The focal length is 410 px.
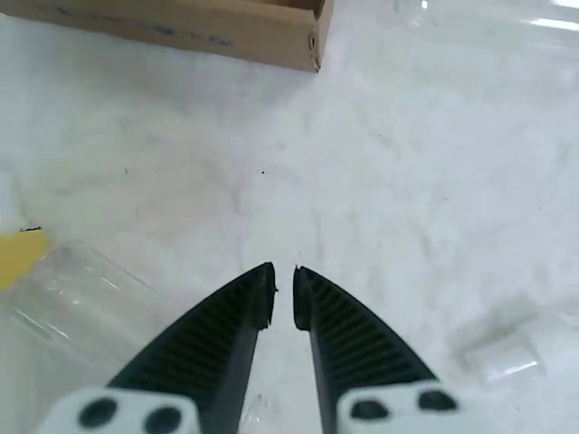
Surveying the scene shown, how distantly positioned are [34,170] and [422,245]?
189 mm

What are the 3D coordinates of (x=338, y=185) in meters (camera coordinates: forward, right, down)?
(0.189, 0.019, -0.015)

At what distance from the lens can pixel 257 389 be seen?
0.195m

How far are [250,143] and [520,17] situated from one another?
13.3cm

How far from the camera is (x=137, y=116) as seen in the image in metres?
0.196

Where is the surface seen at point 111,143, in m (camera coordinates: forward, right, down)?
(0.197, -0.089, -0.036)

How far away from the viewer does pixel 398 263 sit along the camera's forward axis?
0.618 feet

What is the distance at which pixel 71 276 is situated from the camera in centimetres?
20.0

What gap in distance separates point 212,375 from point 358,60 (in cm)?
15.3

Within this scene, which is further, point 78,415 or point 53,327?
point 53,327

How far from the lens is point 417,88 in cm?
18.6

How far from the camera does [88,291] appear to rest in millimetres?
199

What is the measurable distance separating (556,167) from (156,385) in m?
0.184

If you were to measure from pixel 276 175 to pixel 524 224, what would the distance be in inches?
4.50

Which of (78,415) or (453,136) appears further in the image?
(453,136)

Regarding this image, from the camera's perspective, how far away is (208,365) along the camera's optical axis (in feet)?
0.296

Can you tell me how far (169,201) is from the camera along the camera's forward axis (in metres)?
0.195

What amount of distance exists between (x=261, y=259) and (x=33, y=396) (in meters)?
0.134

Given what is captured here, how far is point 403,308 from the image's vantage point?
0.189m

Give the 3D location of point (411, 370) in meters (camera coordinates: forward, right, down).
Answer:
(0.087, 0.024, 0.033)
